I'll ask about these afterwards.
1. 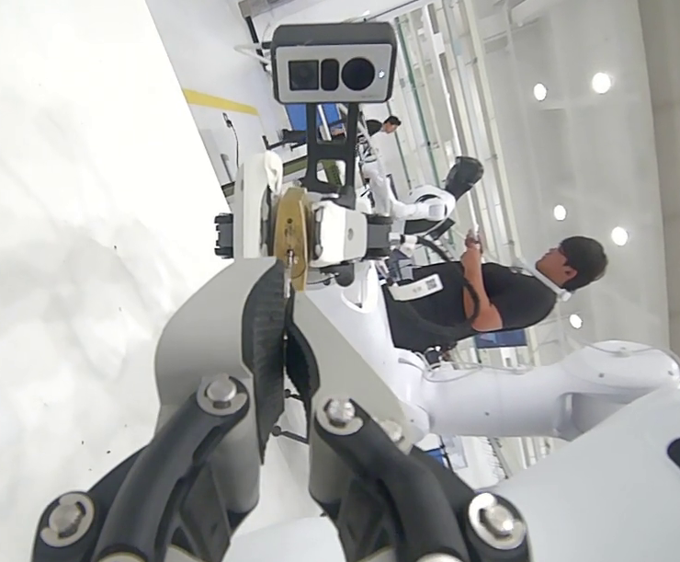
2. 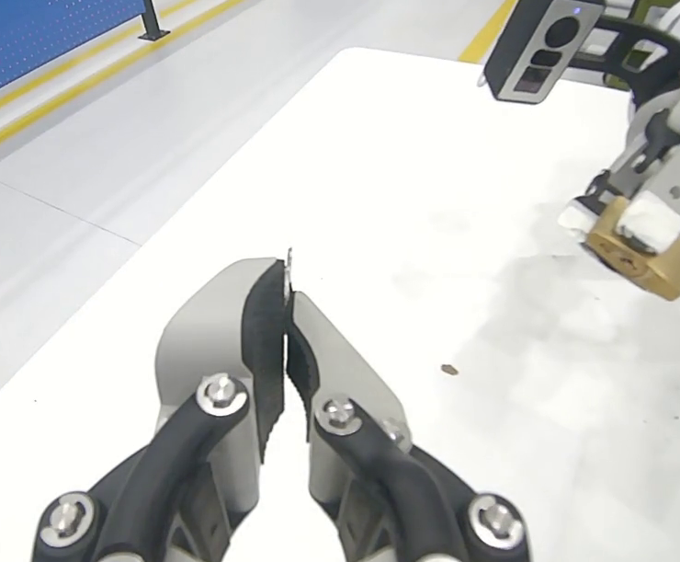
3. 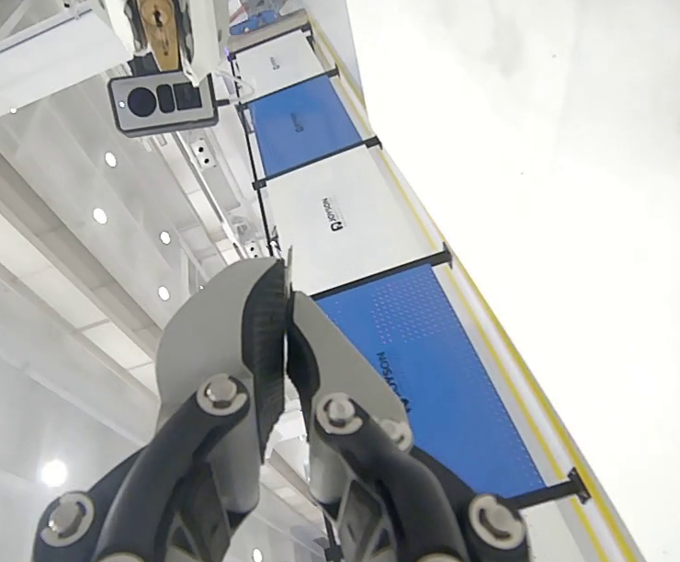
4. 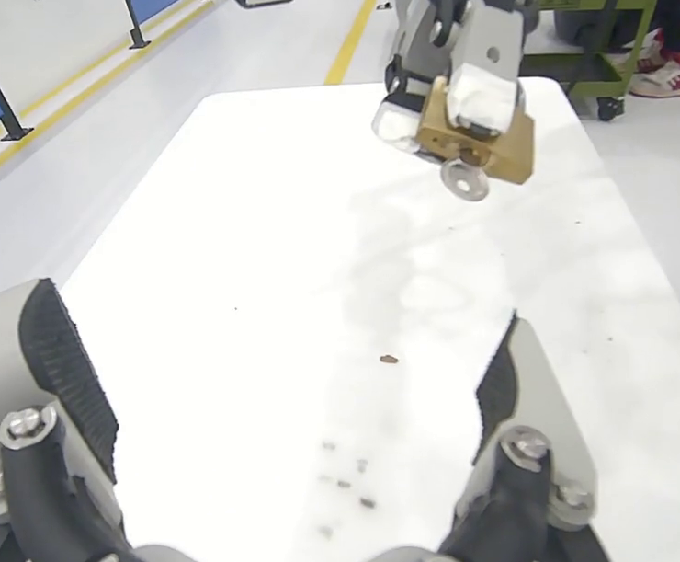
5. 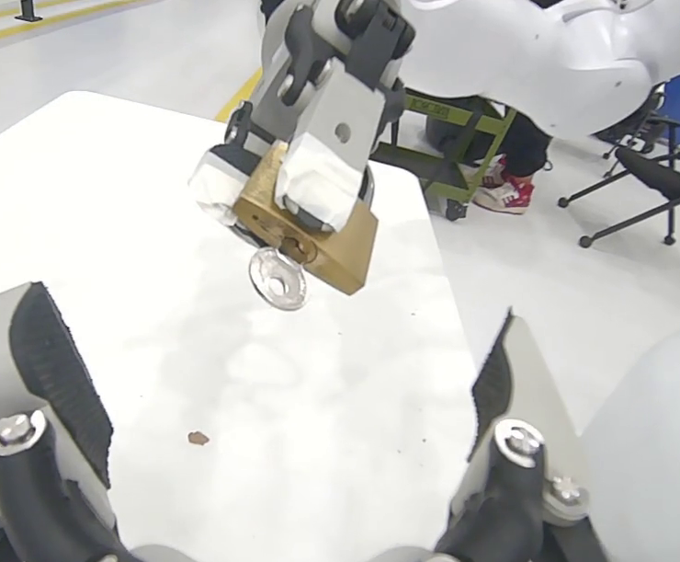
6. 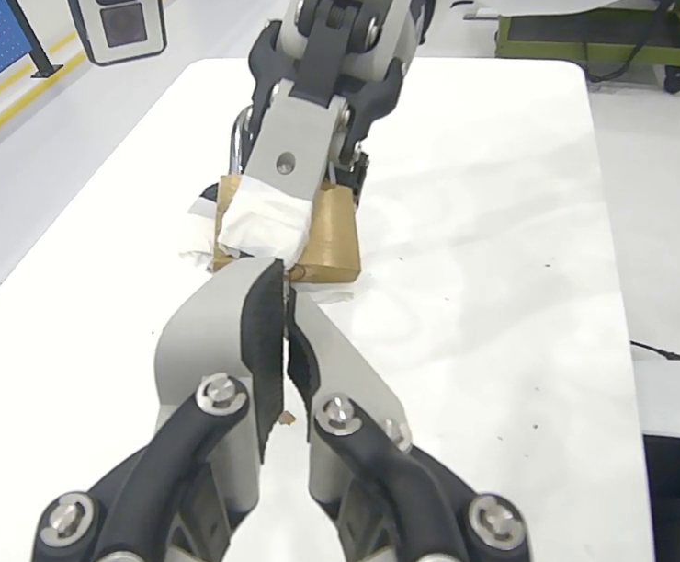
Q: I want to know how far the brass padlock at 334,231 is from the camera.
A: 134 mm.
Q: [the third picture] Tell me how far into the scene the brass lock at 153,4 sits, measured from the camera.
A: 146 mm.
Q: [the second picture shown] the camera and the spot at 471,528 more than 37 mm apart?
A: Yes.
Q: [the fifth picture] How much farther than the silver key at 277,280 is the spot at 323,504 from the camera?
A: 168 mm.
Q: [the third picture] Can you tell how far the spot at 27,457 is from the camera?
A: 3302 mm.
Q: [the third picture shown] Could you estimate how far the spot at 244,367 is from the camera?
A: 94 mm.
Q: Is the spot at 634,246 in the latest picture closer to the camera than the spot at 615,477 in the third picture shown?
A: No.
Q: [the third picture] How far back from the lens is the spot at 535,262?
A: 375 mm.
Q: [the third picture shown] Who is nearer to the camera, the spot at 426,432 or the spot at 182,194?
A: The spot at 426,432.
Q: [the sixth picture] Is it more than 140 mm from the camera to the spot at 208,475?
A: No.
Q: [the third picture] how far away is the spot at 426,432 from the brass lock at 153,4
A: 2278 mm.
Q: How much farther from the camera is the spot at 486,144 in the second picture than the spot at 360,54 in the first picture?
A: 371 mm.
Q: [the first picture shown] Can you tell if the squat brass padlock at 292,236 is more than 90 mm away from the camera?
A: Yes.
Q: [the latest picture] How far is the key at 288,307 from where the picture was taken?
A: 121 mm.
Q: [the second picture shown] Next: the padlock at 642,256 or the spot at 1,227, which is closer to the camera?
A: The padlock at 642,256.
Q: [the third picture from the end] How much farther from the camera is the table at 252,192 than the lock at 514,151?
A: 383 mm.
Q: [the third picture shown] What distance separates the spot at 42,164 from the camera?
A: 4022 mm.
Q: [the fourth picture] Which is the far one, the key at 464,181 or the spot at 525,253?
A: The spot at 525,253.
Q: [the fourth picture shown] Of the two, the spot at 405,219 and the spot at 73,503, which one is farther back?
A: The spot at 405,219.
